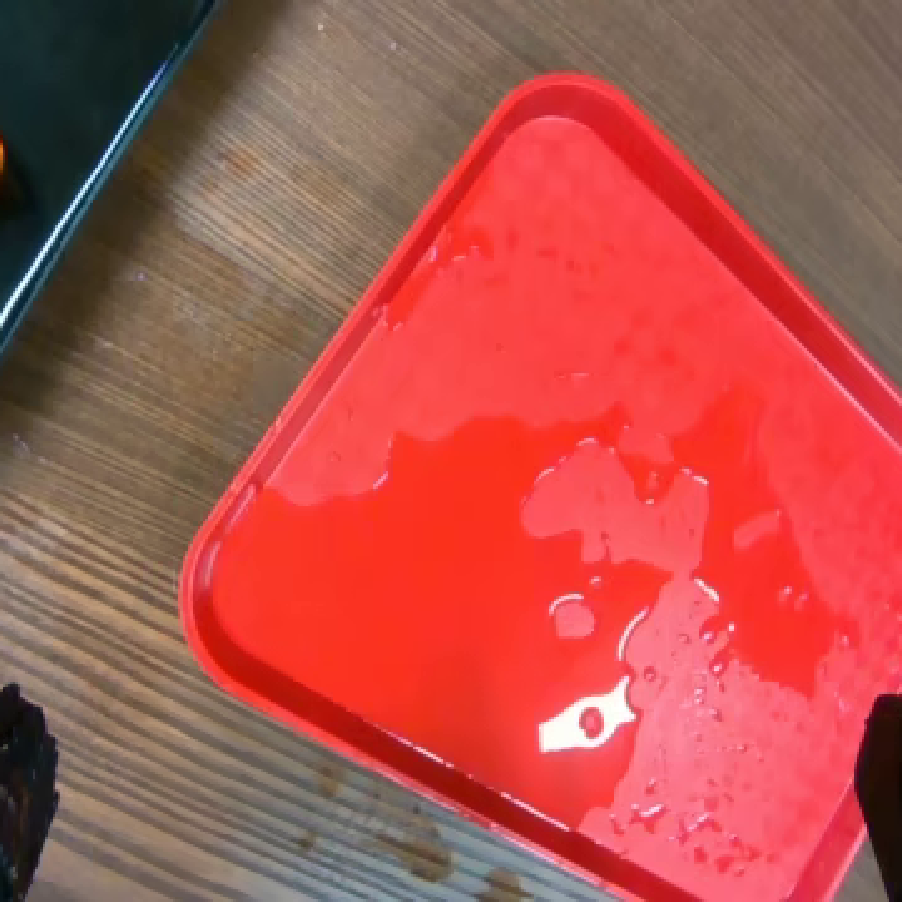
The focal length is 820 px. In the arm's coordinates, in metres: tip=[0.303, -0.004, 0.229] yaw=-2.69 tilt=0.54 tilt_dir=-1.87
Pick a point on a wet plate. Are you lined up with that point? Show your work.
Wet plate: at (600, 534)
Spot straight below the gripper: (223, 500)
Gap right in the image ≈ 0.173 m
Gap up in the image ≈ -0.024 m
Image right, in the arm's axes = (cos(yaw), sin(yaw)) = (cos(-2.69), sin(-2.69)) = (-0.900, -0.436)
Image up, in the arm's axes = (-sin(yaw), cos(yaw)) = (0.436, -0.900)
Move = gap right * image right + gap up * image up = 0.173 * (-0.900, -0.436) + (-0.024) * (0.436, -0.900) = (-0.166, -0.054) m
Target = tip + move = (0.303, -0.004) + (-0.166, -0.054) = (0.137, -0.058) m
Distance to move = sqrt((-0.166)^2 + (-0.054)^2) = 0.175 m
Lined up (within 0.02 m)? 0.175 >= 0.02, so no
